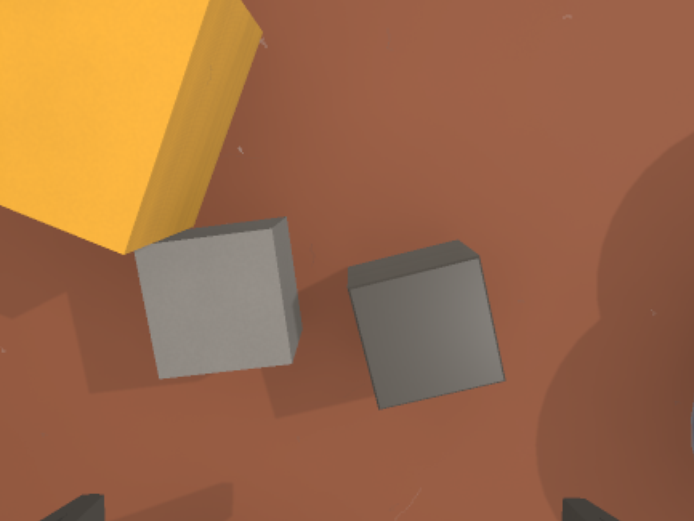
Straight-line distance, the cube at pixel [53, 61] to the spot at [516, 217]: 11 centimeters.
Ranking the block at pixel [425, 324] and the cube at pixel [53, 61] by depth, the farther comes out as the block.
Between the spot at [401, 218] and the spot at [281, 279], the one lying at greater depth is the spot at [401, 218].
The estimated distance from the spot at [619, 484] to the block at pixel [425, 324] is 9 centimeters.
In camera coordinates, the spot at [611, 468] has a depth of 17 centimeters.
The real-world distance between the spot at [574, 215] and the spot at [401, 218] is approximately 4 centimeters.
